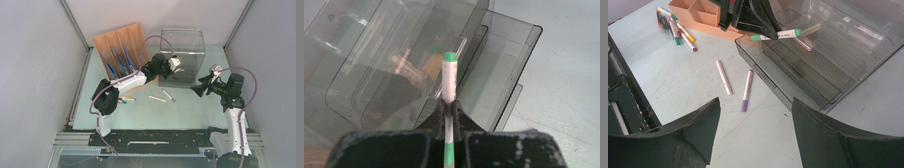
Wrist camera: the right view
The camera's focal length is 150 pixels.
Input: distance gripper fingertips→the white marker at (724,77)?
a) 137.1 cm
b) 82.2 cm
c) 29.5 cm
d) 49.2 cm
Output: c)
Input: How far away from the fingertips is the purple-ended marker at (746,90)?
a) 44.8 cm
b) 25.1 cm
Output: b)
